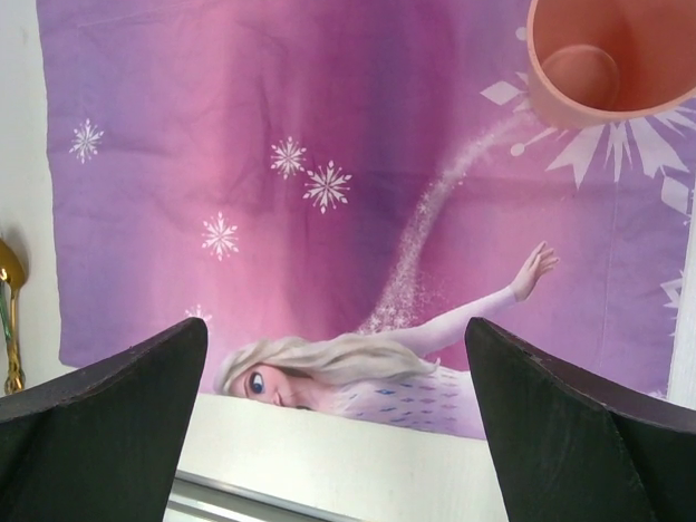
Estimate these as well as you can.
The estimated depth of the pink cup at 602,59 from the camera is 0.30m.
The depth at pixel 134,382 is 0.10m.
The camera sees pixel 596,139 at a depth of 0.31m.
Judging by eye, pixel 212,361 is 0.43m from the camera.
